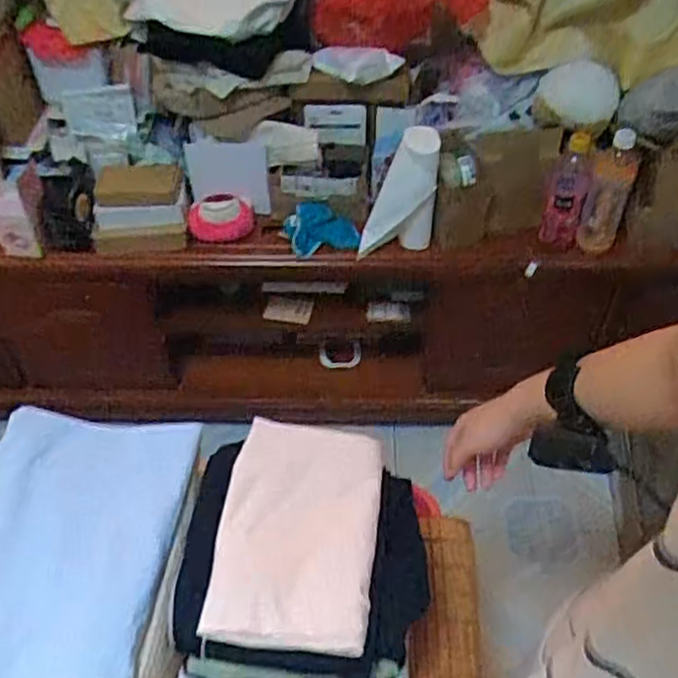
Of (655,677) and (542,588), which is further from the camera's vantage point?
(542,588)

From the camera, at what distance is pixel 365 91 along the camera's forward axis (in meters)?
1.25

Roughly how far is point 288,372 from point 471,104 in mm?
752

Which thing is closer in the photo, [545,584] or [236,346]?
[545,584]

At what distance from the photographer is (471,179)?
119.5 cm

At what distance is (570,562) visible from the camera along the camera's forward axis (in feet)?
4.37

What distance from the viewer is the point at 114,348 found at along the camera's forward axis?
155.1 centimetres

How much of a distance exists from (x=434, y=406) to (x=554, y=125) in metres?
0.66

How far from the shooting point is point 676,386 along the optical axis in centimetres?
52.7

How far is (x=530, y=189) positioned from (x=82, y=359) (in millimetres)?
1008

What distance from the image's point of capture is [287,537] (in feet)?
2.36

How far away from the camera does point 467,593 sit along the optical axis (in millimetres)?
901

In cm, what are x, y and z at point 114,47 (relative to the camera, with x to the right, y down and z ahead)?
(-41.0, -53.1, 130.0)

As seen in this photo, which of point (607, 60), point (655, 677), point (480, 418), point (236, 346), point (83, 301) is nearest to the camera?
point (655, 677)

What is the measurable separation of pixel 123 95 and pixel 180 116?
127 millimetres

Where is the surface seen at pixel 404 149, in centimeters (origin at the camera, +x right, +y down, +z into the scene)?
(10.1, -29.3, 110.2)

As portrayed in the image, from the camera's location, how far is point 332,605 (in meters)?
0.68

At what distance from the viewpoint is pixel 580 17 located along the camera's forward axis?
4.052ft

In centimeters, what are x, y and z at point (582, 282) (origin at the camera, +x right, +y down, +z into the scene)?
(44.1, -10.2, 129.2)

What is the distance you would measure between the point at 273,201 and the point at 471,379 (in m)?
0.59

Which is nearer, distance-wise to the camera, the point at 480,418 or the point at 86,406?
the point at 480,418

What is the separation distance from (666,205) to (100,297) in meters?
1.04

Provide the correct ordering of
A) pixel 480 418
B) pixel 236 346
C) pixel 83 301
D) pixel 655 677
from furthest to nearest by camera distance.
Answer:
1. pixel 236 346
2. pixel 83 301
3. pixel 480 418
4. pixel 655 677
